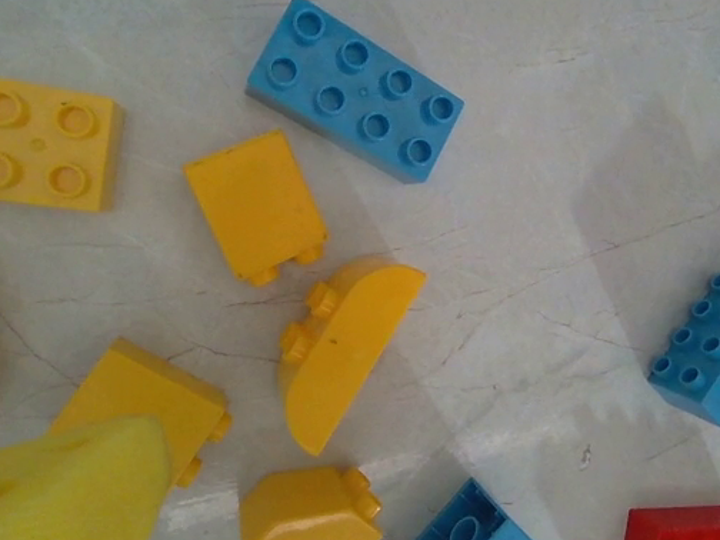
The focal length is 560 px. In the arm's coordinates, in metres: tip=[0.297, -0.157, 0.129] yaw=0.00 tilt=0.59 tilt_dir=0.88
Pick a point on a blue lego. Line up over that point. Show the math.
Blue lego: pixel (466, 537)
Where the gripper would land: (342, 348)
Gap right in the image: about 0.050 m
Gap up in the image: about -0.079 m
Image right, in the arm's axes = (cos(yaw), sin(yaw)) = (cos(0.00), sin(0.00)) = (1.000, 0.000)
Image up, in the arm's axes = (-sin(yaw), cos(yaw)) = (0.000, 1.000)
Move = gap right * image right + gap up * image up = 0.050 * (1.000, 0.000) + (-0.079) * (0.000, 1.000) = (0.050, -0.079) m
Goal = tip + move = (0.297, -0.157) + (0.050, -0.079) = (0.347, -0.236) m
Distance to move = sqrt(0.050^2 + (-0.079)^2) = 0.093 m
Lined up already (within 0.02 m)? 0.093 >= 0.02, so no
